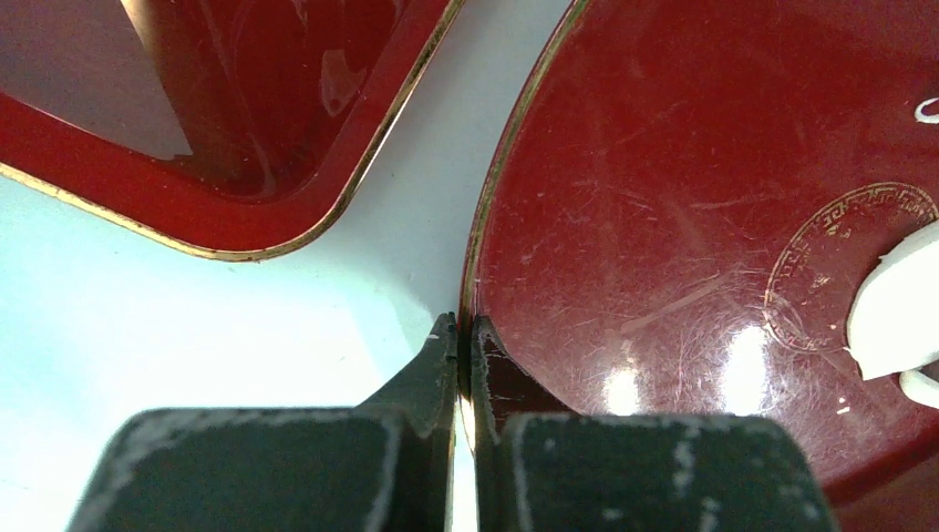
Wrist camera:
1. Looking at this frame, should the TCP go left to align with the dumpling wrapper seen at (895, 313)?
no
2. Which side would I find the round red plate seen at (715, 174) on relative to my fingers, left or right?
right
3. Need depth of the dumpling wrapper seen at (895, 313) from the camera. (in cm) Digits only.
18.2
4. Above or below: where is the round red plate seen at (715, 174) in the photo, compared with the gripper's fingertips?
above
